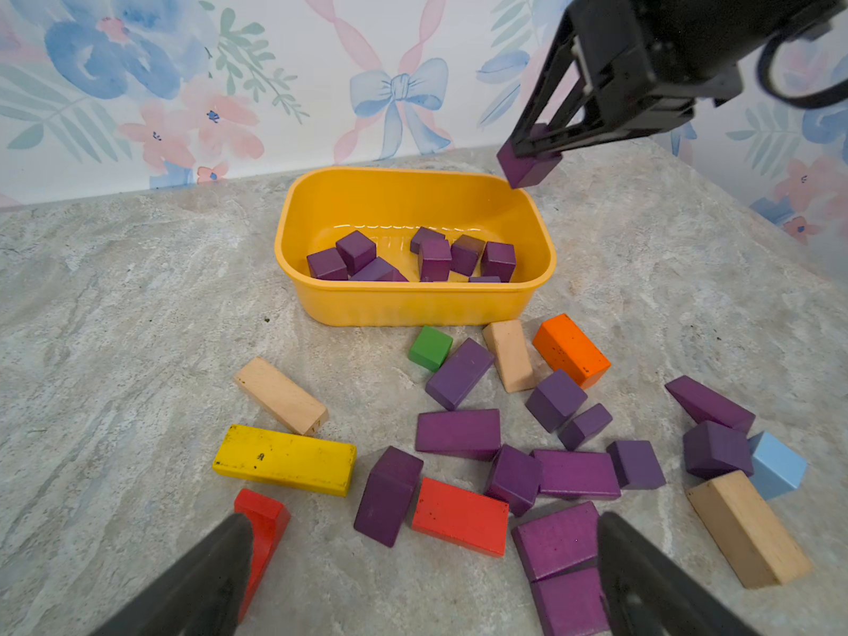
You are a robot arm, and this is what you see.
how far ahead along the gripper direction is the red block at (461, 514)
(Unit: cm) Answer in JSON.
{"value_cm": 9.1}
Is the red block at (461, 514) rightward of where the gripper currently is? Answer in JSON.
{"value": true}
